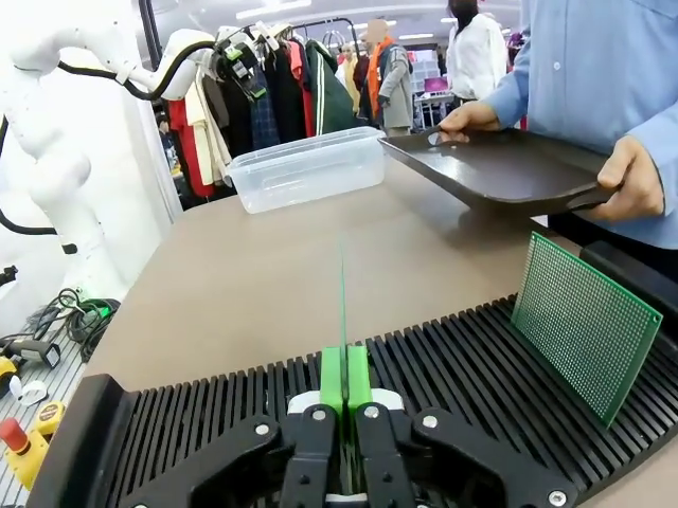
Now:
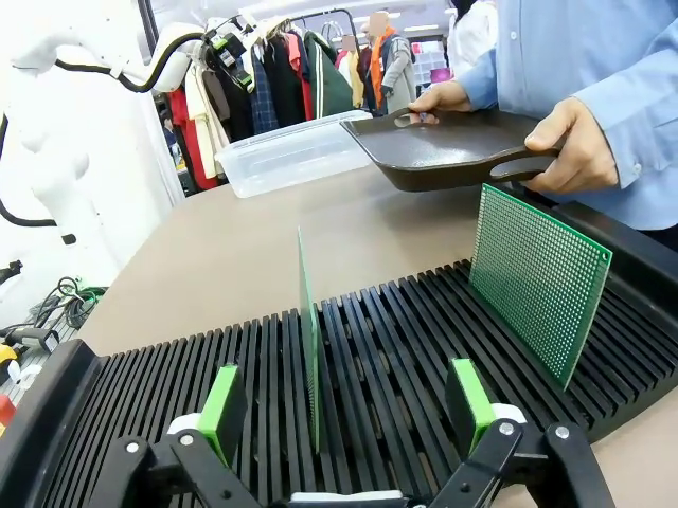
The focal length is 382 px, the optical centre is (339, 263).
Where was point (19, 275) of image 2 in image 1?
[14, 282]
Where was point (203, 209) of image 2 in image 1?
[212, 224]
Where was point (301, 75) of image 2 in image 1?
[302, 84]
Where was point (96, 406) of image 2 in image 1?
[136, 450]
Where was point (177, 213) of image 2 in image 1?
[182, 226]
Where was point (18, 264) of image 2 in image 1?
[13, 269]
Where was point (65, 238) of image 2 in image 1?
[65, 248]
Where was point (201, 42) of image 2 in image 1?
[212, 51]
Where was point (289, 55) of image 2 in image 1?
[291, 63]
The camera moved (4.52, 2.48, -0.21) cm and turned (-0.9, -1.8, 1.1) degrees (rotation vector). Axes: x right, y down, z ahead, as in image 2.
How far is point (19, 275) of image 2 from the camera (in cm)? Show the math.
Match in image 1: (14, 282)
Lens distortion: too large to triangulate
Depth ≈ 95.7 cm
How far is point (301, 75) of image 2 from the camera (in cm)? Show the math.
Match in image 1: (302, 84)
Lens distortion: too large to triangulate
Depth ≈ 172.6 cm
